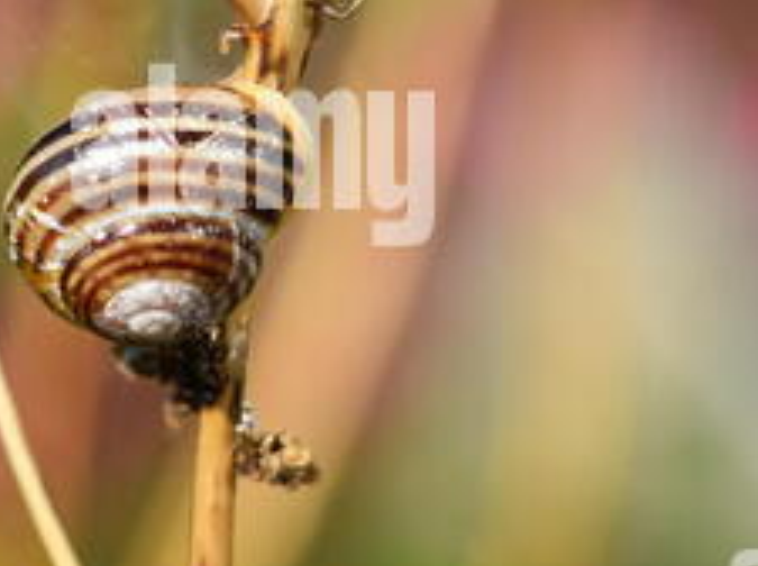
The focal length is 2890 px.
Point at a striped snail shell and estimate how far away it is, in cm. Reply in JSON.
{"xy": [156, 220], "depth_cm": 20.0}
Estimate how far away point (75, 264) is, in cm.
20.2
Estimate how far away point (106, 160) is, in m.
0.200
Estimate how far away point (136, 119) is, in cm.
19.8
